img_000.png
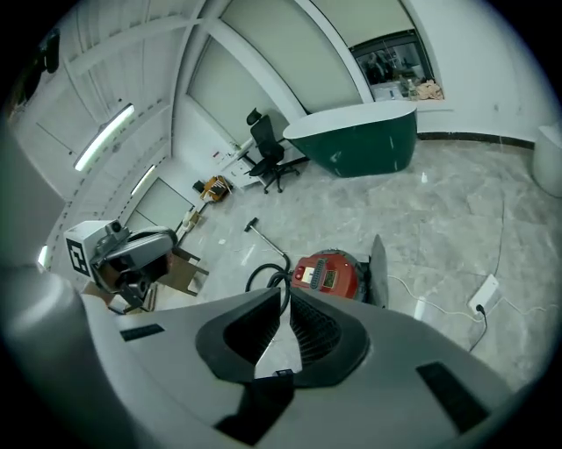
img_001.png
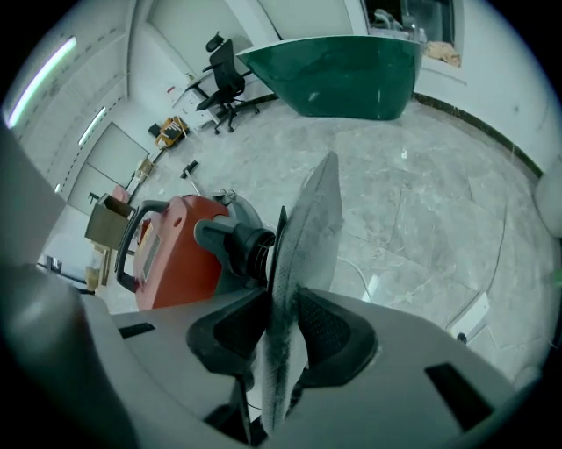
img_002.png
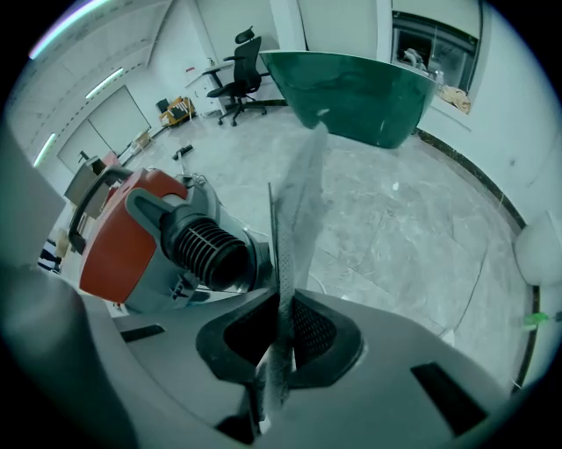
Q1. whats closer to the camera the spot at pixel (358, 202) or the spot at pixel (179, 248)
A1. the spot at pixel (179, 248)

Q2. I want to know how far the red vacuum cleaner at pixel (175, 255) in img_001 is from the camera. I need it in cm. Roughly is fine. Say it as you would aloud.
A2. eleven centimetres

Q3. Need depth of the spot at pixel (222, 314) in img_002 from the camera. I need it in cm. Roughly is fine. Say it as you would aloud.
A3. seven centimetres

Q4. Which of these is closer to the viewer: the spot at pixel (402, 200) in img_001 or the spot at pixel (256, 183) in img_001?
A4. the spot at pixel (402, 200) in img_001

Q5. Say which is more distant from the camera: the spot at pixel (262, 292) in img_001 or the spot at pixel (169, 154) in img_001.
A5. the spot at pixel (169, 154) in img_001

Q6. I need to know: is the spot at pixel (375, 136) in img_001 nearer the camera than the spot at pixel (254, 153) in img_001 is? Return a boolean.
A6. true

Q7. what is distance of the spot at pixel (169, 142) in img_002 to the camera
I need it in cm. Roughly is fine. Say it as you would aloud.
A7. one hundred eighty centimetres

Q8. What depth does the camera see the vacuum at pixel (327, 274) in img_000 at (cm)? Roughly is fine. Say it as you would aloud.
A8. forty-five centimetres

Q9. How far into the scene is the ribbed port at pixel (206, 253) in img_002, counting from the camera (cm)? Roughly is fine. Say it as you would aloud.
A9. nine centimetres

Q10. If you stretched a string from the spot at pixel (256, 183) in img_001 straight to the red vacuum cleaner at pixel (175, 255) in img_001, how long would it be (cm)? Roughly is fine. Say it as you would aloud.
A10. seventy centimetres

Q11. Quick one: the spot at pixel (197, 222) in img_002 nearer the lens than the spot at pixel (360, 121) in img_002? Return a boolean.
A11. true

